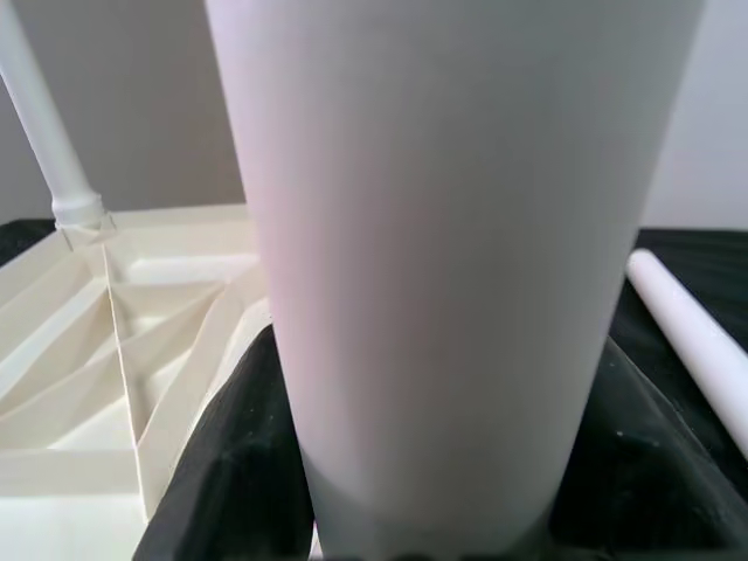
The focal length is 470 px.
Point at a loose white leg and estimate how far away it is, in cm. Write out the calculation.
Pixel: (690, 339)
Opposite edges: (682, 360), (725, 332)
Size in the image = sqrt((725 - 682)^2 + (360 - 332)^2) = 51 px
True size ≈ 2.8 cm
Distance from the camera = focal length * true size / size in the image = 470 * 2.8 / 51 = 25.8 cm
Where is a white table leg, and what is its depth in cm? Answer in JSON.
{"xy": [456, 234], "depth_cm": 4.9}
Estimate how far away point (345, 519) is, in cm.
6.1
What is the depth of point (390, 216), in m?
0.049
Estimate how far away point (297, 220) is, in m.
0.052
